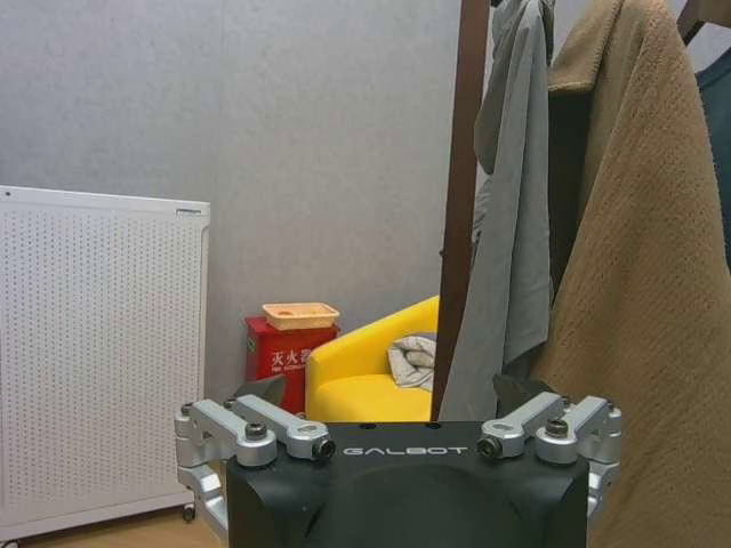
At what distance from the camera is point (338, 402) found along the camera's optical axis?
155.2 centimetres

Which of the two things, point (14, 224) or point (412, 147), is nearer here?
point (14, 224)

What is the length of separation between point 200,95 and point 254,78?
0.733ft

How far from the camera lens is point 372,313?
2.161 metres

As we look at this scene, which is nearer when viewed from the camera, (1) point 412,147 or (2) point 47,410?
(2) point 47,410

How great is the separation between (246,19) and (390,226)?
103.3 centimetres

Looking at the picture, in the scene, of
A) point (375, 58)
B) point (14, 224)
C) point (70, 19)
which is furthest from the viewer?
point (375, 58)

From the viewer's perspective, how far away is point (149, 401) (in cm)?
134.0

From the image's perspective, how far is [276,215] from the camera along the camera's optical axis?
187.2 cm

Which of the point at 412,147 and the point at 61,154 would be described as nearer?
the point at 61,154

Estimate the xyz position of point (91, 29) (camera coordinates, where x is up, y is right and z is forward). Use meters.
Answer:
(0.838, -0.917, 1.482)

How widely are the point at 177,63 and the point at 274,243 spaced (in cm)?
75.0

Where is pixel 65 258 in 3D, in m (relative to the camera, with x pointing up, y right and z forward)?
(0.059, -0.808, 1.194)

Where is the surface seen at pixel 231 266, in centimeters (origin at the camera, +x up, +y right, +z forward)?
(5.7, -54.7, 180.2)

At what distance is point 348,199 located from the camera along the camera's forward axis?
2020mm

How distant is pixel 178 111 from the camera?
1639 millimetres

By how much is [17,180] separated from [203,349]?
797mm

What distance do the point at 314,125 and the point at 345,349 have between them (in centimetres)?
95.1

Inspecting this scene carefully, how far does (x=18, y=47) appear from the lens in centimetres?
139.6

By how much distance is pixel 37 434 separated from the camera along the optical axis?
1212 millimetres

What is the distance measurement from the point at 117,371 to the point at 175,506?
1.599 feet

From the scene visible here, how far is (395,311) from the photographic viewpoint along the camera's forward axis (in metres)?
2.220

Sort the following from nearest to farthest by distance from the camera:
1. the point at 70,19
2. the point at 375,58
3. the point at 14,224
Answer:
the point at 14,224, the point at 70,19, the point at 375,58
